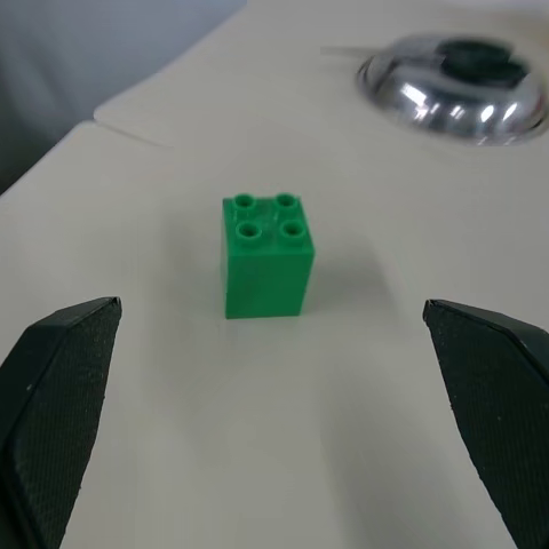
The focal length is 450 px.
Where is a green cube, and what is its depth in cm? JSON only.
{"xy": [267, 254], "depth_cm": 16.0}
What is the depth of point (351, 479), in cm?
13.6
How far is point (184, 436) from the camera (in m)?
0.142
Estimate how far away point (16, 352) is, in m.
0.069
